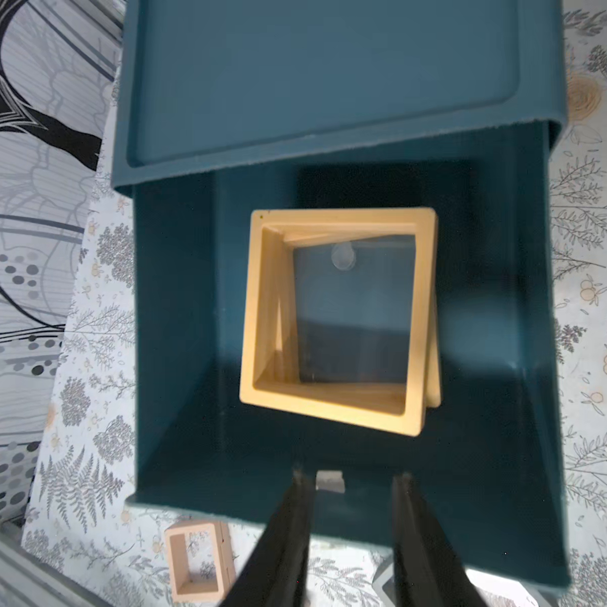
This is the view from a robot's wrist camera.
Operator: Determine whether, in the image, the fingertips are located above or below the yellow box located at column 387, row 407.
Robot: Below.
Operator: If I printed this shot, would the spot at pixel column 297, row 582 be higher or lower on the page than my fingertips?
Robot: Lower.
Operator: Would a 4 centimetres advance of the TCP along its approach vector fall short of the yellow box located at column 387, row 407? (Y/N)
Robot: Y.
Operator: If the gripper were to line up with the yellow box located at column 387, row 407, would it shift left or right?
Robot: right
